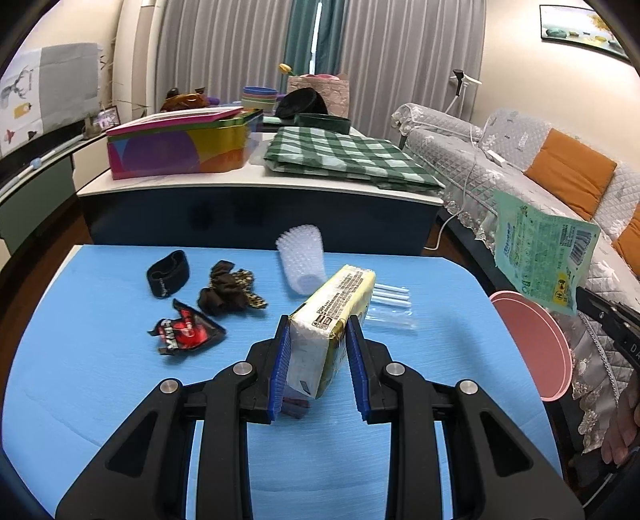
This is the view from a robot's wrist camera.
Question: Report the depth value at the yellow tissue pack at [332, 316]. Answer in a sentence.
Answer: That's 11.3 centimeters.

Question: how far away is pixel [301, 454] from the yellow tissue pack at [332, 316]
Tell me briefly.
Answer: 13.4 centimeters

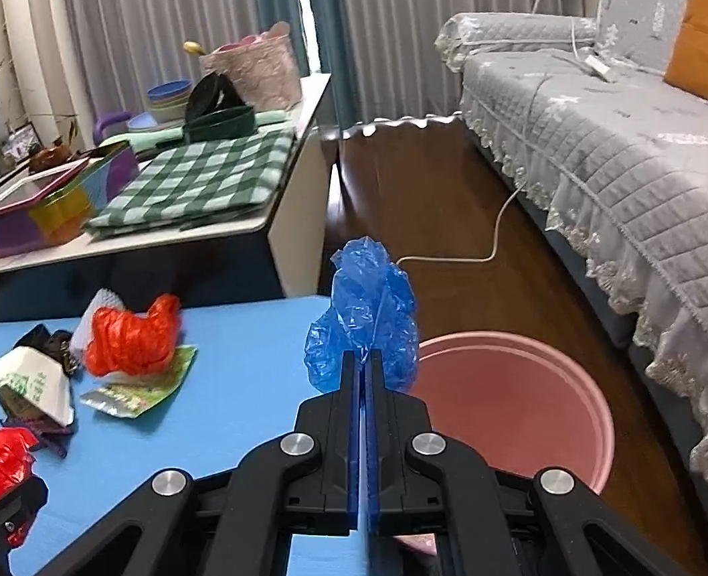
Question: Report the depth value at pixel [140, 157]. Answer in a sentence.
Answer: That's 73.6 centimeters.

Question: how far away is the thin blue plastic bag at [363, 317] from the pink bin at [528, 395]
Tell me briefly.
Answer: 36.0 centimeters

